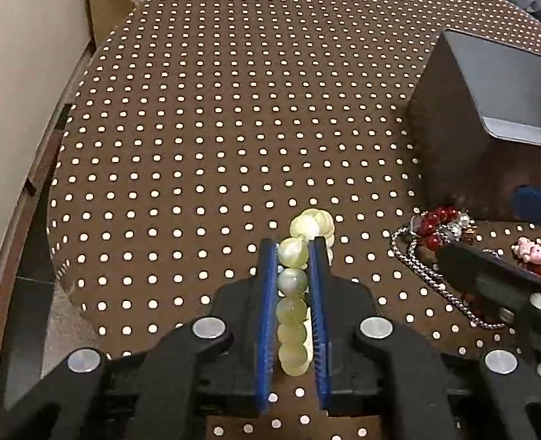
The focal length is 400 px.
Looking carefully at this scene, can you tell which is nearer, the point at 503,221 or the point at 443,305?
the point at 443,305

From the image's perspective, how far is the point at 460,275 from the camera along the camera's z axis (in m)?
0.139

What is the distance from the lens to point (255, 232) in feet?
0.652

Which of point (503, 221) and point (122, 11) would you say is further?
point (122, 11)

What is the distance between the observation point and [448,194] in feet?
0.663

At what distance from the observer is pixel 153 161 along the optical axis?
0.212 meters

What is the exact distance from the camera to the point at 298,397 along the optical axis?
160 mm

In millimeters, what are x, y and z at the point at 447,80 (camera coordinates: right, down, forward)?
(98, -74, 199)

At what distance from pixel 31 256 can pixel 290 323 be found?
101.1cm

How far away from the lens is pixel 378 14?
0.332 meters

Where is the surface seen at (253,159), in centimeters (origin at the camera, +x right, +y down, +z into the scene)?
(-1.0, -3.4, 22.2)

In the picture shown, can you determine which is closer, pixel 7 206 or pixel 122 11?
pixel 7 206

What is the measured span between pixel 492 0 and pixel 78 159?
482mm

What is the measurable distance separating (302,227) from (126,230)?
0.100 meters

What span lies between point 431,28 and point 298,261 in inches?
12.44

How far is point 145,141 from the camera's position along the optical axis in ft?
0.718

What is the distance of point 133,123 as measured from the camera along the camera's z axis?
225mm

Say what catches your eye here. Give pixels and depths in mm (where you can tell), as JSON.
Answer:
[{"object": "pale green bead bracelet", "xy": [295, 288]}, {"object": "round table", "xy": [258, 71], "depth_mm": 262}]
